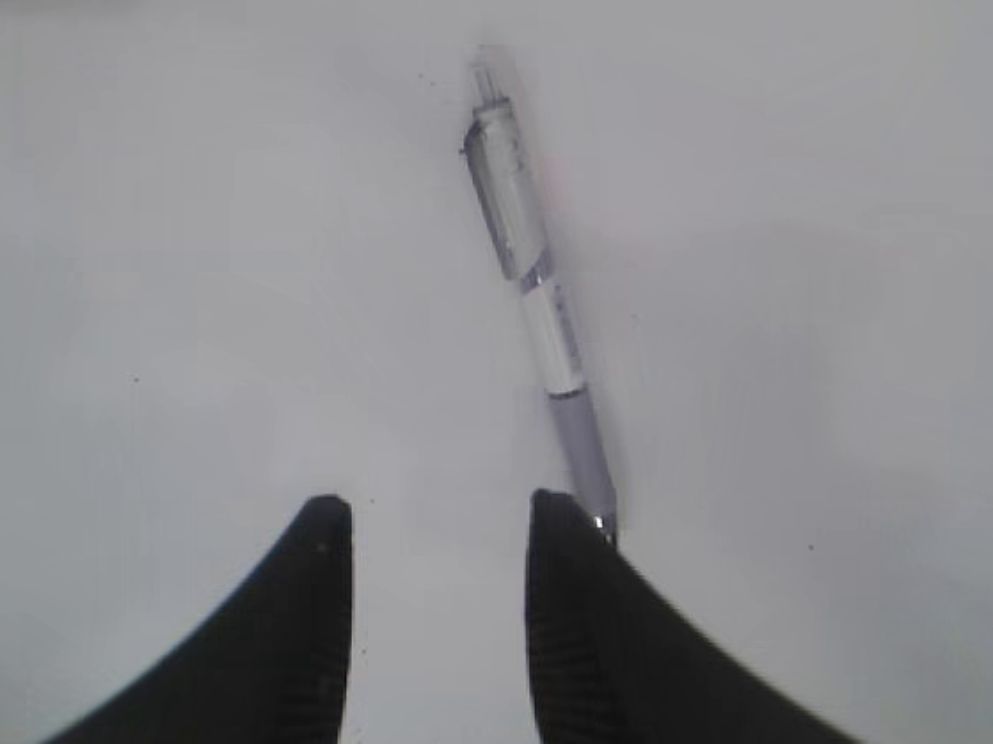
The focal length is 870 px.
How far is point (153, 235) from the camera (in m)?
0.249
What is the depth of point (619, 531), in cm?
26.7
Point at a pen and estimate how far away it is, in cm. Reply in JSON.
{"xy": [540, 295], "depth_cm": 24.2}
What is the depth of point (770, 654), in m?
0.275
